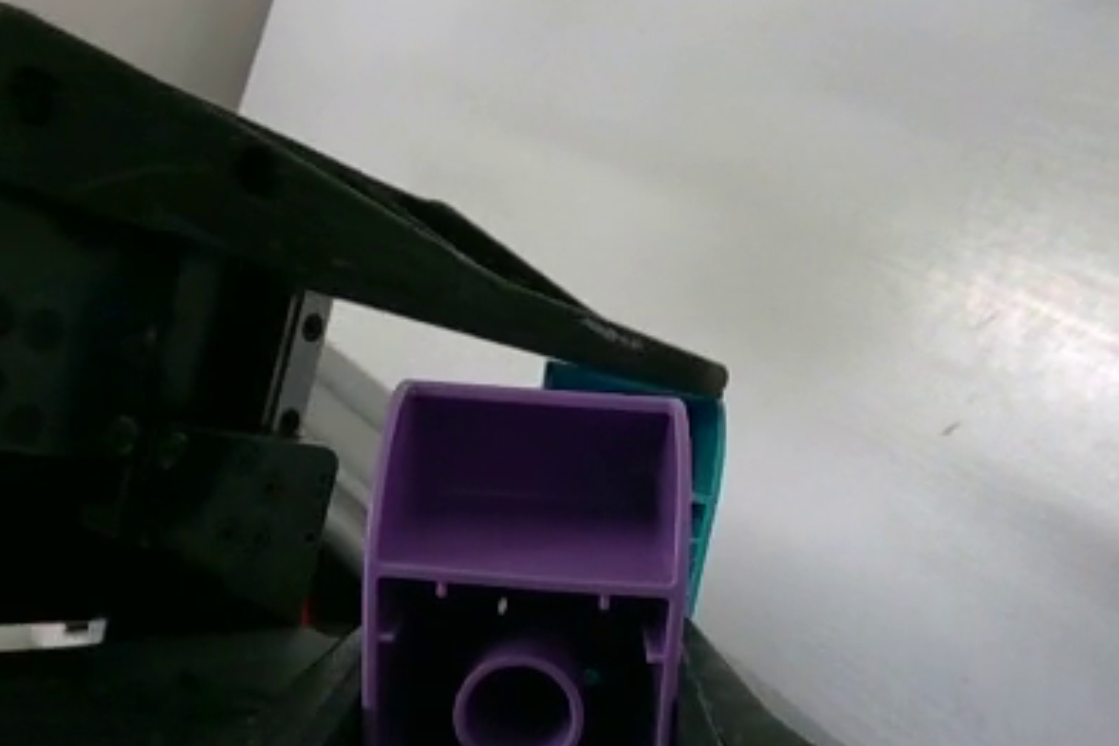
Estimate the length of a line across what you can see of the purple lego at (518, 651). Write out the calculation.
Physical size ~ 3.3 cm
Edge pixels: (369, 638), (676, 666)
Size in the image = sqrt((676 - 369)**2 + (666 - 638)**2) = 308 px
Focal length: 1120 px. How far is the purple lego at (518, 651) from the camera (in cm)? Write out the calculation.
Distance from the camera = focal length * physical size / size in the image = 1120 * 3.3 / 308 = 12.0 cm
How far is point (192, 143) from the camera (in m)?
0.160
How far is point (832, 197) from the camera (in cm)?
39.6
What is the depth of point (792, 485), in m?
0.397
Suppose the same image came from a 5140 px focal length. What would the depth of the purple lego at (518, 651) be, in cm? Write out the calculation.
Distance from the camera = focal length * physical size / size in the image = 5140 * 3.3 / 308 = 55.1 cm
